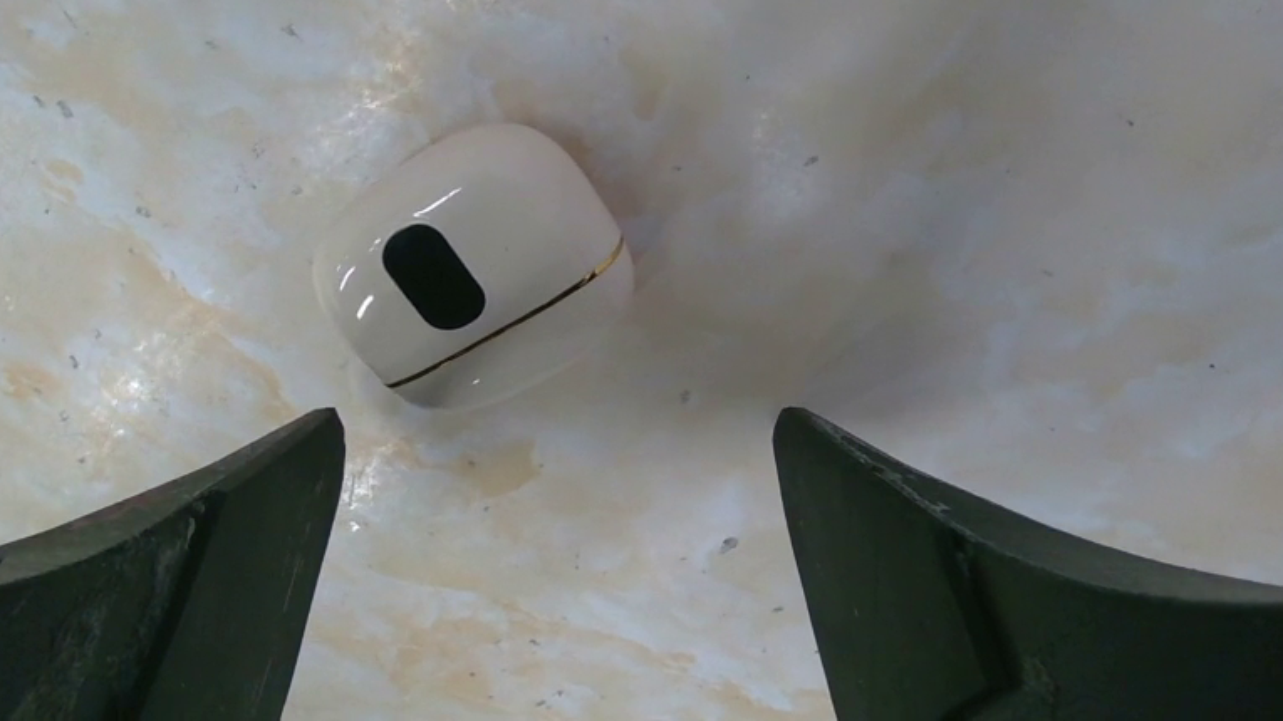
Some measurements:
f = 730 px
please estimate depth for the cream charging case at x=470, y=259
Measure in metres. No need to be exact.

approximately 0.12 metres

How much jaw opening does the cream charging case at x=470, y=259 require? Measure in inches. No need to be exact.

approximately 2 inches

